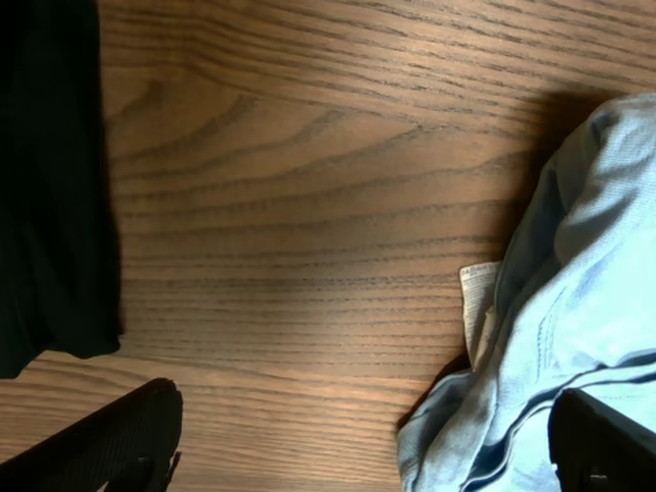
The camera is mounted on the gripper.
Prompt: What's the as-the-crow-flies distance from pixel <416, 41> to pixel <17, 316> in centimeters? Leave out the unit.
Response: 17.1

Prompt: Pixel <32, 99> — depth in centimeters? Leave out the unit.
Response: 14.8

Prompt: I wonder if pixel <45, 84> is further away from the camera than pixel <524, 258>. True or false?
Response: False

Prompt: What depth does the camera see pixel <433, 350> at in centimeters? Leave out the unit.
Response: 20.4

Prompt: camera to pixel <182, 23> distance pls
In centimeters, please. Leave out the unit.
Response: 15.1

